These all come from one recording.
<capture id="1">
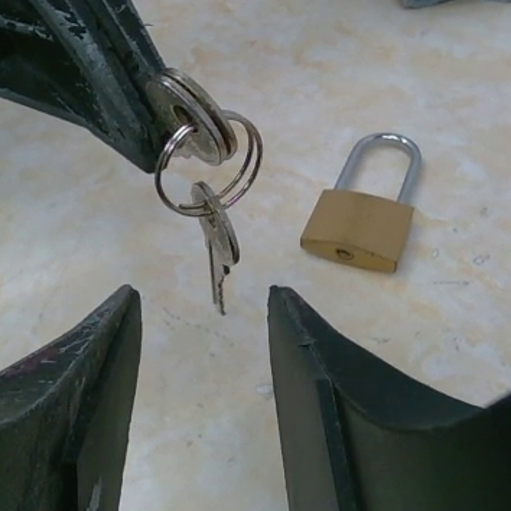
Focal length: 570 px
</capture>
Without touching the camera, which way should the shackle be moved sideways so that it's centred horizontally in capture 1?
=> left
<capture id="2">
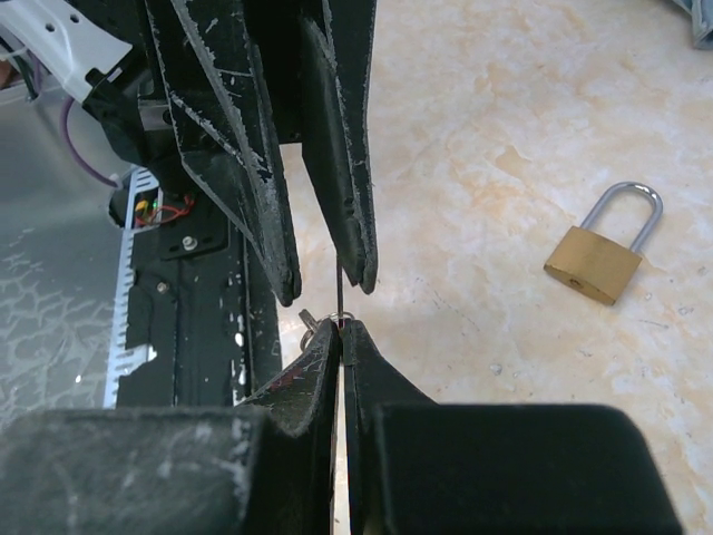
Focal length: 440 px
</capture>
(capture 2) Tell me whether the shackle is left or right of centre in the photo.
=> right
